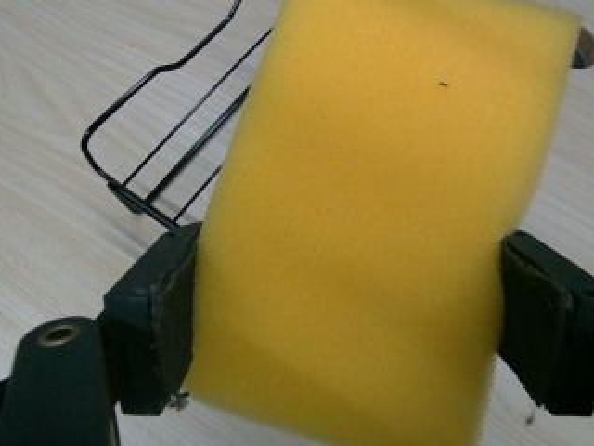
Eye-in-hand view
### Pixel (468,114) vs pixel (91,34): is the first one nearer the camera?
Yes.

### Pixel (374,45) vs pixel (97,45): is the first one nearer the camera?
Yes.

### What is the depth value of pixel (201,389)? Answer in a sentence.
From the lens, pixel (201,389) is about 88 mm away.

